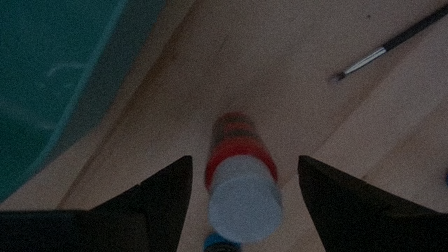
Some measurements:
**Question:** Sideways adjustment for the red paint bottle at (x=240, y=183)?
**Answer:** 0.5 centimeters to the left

